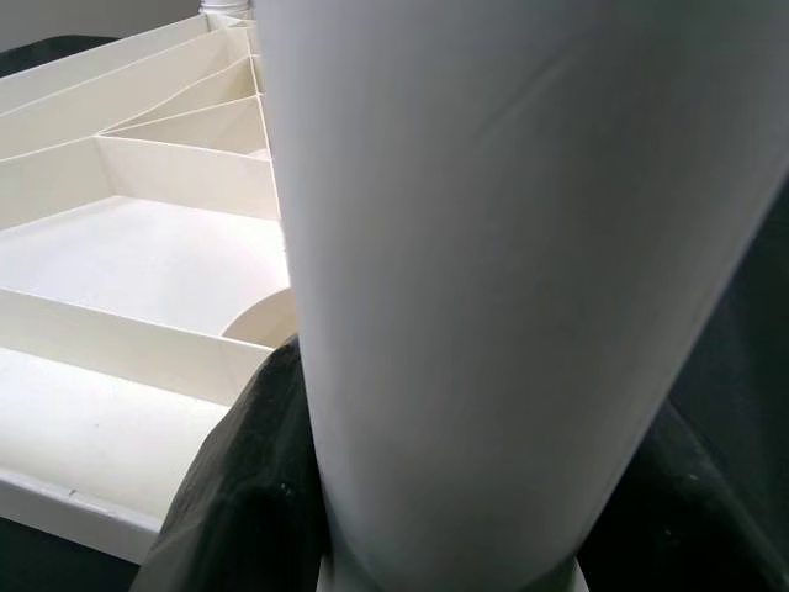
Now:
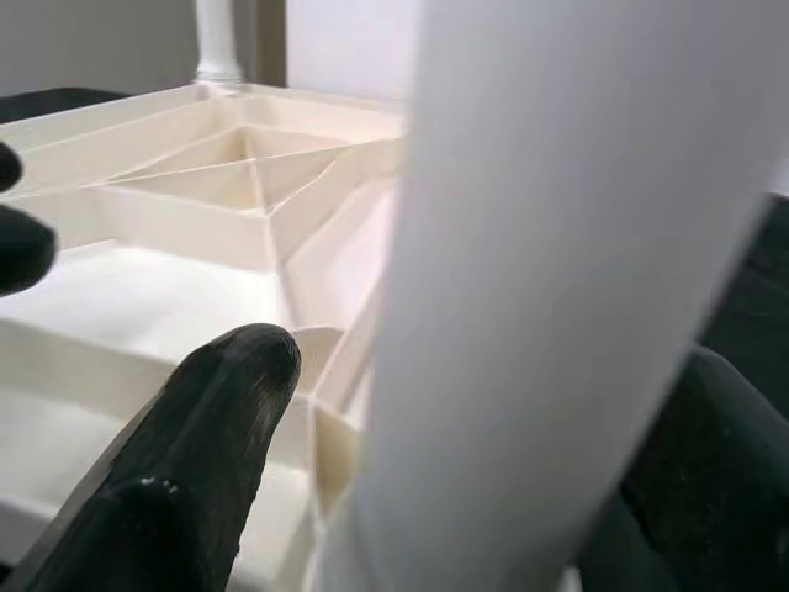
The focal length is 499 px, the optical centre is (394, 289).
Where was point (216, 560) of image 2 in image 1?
on the gripper
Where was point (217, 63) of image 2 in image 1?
out of view
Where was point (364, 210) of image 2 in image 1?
hidden
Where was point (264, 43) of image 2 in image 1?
out of view
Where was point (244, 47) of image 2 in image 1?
out of view
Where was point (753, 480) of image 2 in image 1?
on the gripper
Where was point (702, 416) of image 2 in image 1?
on the gripper
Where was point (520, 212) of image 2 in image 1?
out of view
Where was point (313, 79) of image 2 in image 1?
out of view
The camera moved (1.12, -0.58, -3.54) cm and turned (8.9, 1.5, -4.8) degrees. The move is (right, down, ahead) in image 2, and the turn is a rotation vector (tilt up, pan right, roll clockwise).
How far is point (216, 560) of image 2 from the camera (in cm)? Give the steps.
Match in image 1: it moves with the camera, so can't triangulate
Depth by eye ≈ 6.5 cm
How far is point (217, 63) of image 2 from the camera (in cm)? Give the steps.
Match in image 1: out of view, so can't triangulate
Depth by eye ≈ 48.6 cm
